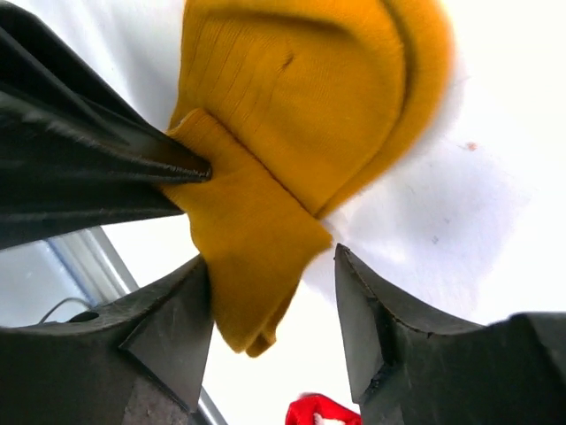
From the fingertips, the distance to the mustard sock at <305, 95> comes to 7 centimetres.
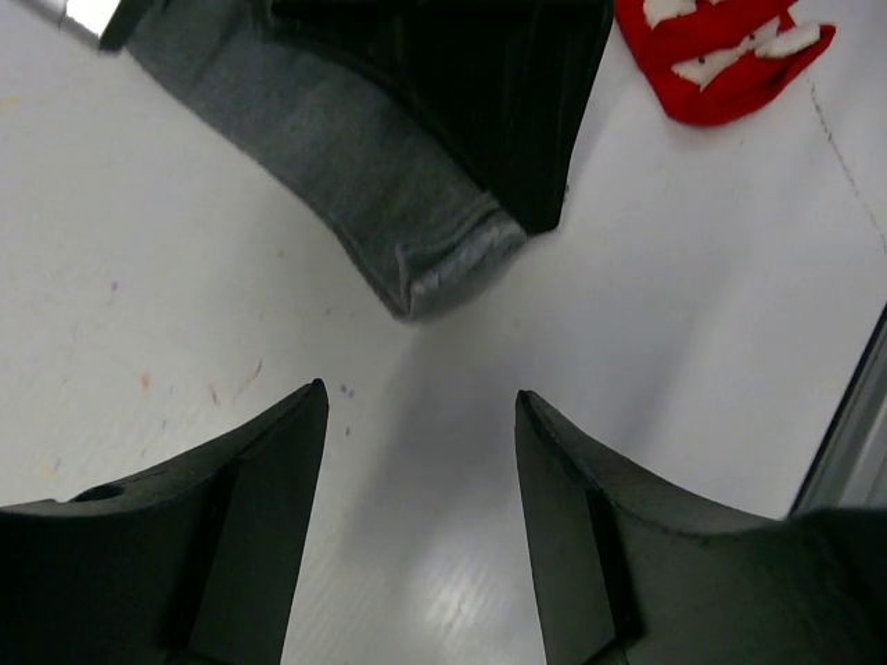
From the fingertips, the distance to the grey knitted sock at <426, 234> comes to 9 centimetres.
